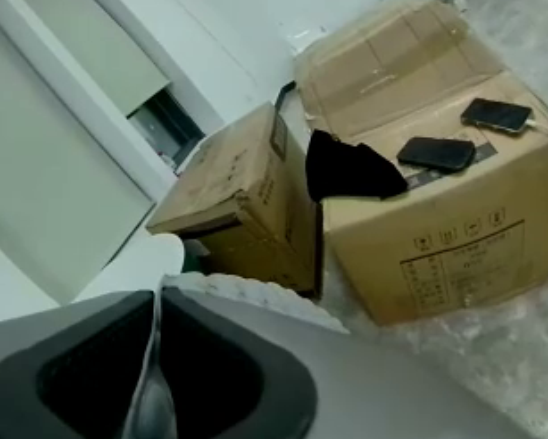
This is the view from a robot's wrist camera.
| pixel (338, 36) z-depth | 891 millimeters |
| pixel (2, 204) z-depth | 701 millimeters |
| pixel (141, 66) z-depth | 1519 millimeters |
